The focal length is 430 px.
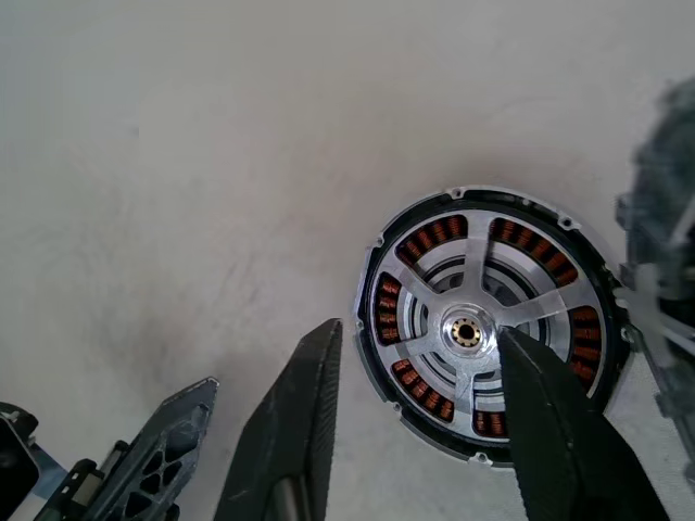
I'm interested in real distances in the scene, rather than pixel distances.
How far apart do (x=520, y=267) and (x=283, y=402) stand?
0.089 metres

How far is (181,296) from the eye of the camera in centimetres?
24.4

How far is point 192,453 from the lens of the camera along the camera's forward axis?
0.188 meters

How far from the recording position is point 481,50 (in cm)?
16.3

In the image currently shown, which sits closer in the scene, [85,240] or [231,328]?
[231,328]

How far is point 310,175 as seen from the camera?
203 mm

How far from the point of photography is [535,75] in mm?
156

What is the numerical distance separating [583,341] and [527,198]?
0.147 ft

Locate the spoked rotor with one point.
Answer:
[484, 266]

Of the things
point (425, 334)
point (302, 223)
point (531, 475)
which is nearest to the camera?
point (531, 475)

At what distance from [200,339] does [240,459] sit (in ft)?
0.611

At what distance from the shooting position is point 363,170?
0.626 feet

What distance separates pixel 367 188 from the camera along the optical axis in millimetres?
190

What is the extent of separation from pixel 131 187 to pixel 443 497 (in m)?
0.235

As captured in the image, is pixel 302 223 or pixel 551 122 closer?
pixel 551 122

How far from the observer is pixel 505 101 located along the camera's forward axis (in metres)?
0.160

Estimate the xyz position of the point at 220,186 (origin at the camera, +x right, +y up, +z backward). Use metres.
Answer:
(-0.064, 0.038, -0.225)

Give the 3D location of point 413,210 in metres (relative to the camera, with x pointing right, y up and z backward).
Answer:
(0.024, 0.016, -0.143)
